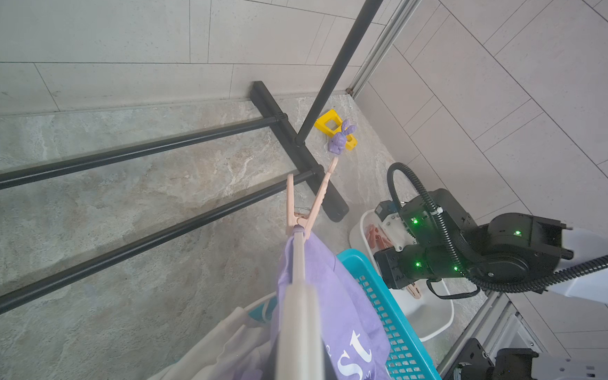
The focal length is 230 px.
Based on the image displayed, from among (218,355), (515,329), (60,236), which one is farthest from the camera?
(515,329)

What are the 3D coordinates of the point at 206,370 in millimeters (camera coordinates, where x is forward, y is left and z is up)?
(214, 94, -163)

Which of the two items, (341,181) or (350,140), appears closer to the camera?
(341,181)

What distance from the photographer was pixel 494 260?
0.954 feet

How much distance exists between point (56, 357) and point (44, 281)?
0.279ft

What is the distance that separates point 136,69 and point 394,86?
2.256 feet

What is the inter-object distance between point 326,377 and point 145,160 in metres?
0.465

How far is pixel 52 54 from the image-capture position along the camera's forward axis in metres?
0.373

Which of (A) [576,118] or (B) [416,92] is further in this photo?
(B) [416,92]

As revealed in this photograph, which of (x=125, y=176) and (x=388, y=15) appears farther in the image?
(x=388, y=15)

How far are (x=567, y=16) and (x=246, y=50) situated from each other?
2.106 ft

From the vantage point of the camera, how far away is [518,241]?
27.7 cm

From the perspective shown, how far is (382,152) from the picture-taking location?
0.731 metres

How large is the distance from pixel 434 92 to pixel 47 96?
862 mm

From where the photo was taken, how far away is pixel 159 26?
1.373 ft

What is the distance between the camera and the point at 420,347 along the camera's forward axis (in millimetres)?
351

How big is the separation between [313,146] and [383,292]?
36.8 cm

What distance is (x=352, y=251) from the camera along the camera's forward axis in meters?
0.385

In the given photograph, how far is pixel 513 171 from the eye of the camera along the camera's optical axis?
590 millimetres

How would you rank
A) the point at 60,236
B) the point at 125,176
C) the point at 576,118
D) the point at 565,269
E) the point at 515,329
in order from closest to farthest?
the point at 565,269 → the point at 60,236 → the point at 125,176 → the point at 576,118 → the point at 515,329

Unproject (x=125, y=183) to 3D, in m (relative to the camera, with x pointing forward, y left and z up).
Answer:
(0.382, 0.297, 0.010)

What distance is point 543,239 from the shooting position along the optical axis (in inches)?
10.89

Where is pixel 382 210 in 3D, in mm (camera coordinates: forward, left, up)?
(458, -153, -39)
